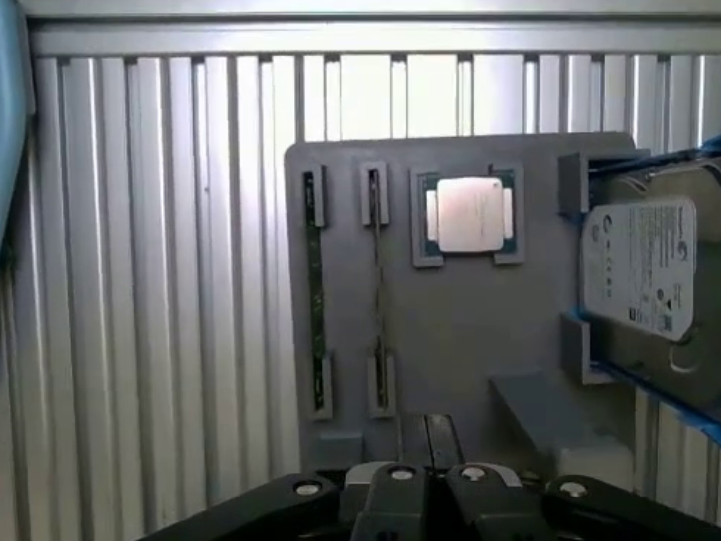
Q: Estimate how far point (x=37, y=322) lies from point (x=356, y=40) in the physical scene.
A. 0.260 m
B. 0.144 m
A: A
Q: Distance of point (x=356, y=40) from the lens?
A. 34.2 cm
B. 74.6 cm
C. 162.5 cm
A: A
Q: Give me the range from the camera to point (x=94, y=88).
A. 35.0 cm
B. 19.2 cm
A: A
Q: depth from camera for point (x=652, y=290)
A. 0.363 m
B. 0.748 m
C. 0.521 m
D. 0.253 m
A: D
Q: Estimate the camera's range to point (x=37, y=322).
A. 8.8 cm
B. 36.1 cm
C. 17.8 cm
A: B
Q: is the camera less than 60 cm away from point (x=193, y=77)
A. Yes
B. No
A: A
